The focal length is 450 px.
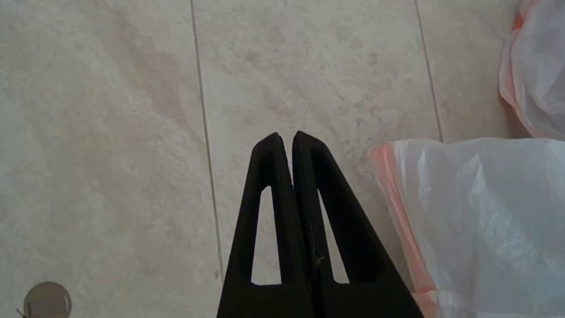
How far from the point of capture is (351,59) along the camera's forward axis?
0.619 meters

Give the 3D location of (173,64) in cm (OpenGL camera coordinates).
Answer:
(-14.4, 12.4, -58.8)

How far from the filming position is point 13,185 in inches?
21.45

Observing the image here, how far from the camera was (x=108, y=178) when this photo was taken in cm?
55.9

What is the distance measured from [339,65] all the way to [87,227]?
390 mm

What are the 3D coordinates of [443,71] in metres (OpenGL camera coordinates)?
(0.219, 0.120, -0.633)

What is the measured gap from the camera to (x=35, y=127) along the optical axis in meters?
0.557

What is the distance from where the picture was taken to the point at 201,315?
549mm

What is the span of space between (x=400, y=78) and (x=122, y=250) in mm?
429

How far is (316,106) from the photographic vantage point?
1.975 ft

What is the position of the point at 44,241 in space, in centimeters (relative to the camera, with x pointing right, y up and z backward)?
(-29.8, -10.4, -54.1)

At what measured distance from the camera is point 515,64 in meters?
0.628

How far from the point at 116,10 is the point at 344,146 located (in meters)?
0.355

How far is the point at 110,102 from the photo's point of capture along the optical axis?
571 millimetres

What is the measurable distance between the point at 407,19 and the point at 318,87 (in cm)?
16.1

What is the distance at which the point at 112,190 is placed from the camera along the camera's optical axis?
55.7cm

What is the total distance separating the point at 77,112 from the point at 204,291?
0.282 meters

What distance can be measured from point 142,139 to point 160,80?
0.270 feet
